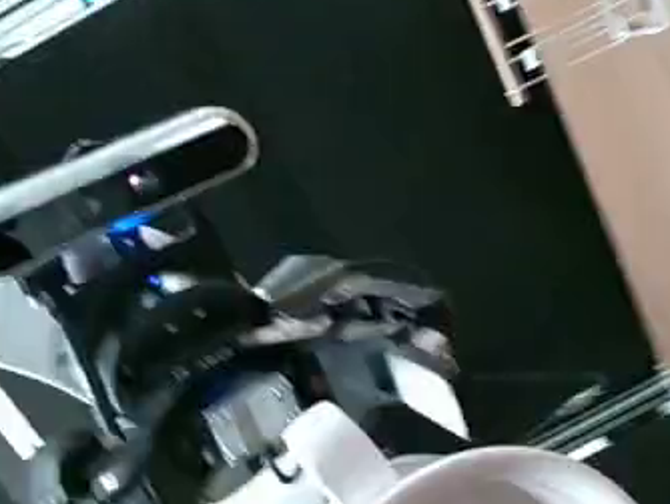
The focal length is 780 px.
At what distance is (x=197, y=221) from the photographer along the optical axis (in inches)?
10.83

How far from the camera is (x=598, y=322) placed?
4.940 feet

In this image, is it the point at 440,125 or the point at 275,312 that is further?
the point at 440,125

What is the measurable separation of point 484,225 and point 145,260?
48.80 inches

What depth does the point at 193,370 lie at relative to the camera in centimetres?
25.7

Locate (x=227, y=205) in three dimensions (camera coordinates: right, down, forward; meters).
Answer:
(-0.191, -0.079, 1.426)

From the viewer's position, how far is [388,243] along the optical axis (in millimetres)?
1455

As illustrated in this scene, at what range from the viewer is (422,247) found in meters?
1.460

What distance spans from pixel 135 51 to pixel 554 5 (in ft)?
2.273

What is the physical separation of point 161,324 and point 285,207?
1.180 m

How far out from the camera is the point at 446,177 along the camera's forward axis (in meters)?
1.437

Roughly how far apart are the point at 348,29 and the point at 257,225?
375 mm

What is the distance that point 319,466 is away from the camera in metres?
0.166

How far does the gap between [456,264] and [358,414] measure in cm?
122.7

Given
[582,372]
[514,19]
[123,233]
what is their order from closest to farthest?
[123,233], [514,19], [582,372]

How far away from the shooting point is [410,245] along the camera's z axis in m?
1.458

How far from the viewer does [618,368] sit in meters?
1.526

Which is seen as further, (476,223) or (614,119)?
(476,223)

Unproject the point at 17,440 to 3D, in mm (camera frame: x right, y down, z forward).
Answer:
(-593, 353, 1449)

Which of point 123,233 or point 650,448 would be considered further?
point 650,448

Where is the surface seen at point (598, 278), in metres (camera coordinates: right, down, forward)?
(0.513, 0.051, 1.488)

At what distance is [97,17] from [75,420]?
28.21 inches

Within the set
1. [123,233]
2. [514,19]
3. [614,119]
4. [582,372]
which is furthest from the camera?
[582,372]
